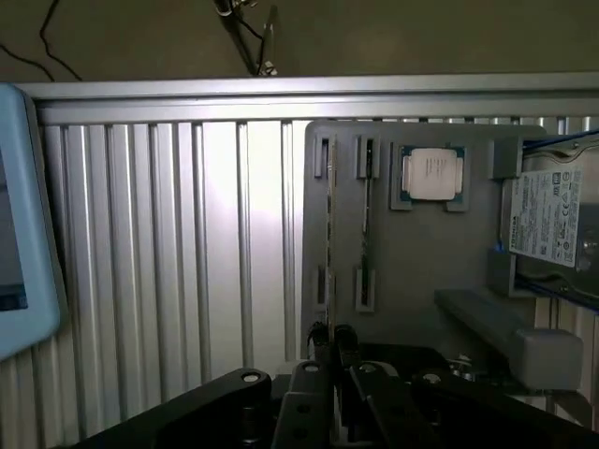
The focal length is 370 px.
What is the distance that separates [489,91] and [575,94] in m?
0.074

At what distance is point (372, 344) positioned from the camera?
304 millimetres

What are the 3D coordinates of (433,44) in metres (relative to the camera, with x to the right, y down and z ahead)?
(0.428, -0.585, 1.159)

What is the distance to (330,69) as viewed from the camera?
1.163 meters

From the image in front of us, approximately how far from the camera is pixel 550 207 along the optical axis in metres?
0.243

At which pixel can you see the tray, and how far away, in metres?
(420, 272), 0.318 metres

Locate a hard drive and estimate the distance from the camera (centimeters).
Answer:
(557, 220), 23.5 centimeters

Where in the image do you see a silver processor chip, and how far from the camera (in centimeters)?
[431, 174], 29.9 centimeters

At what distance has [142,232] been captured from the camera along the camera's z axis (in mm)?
330

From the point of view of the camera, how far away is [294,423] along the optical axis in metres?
0.079

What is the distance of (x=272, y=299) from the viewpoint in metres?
0.334

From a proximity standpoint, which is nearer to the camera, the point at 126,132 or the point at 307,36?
the point at 126,132

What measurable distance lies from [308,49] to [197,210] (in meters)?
1.003

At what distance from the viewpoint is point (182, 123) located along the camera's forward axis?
0.323 m

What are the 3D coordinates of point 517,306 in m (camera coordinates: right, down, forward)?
(0.191, 0.068, 0.320)

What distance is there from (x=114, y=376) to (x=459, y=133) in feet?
1.240

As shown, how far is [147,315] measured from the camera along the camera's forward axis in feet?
1.102

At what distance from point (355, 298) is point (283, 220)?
0.305 ft

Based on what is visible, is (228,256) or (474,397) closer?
(474,397)

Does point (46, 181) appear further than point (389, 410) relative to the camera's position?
Yes
